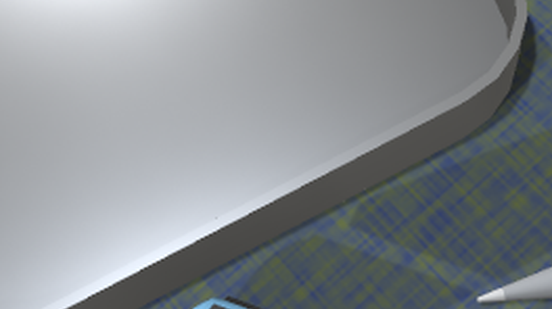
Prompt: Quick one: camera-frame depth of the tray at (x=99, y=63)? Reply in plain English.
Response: 261 mm from the camera.

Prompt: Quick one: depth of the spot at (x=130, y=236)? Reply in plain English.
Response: 242 mm from the camera.

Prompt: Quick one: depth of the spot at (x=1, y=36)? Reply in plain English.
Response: 269 mm from the camera.

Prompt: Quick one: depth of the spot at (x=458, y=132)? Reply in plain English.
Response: 234 mm from the camera.

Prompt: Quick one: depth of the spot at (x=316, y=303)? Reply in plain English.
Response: 231 mm from the camera.

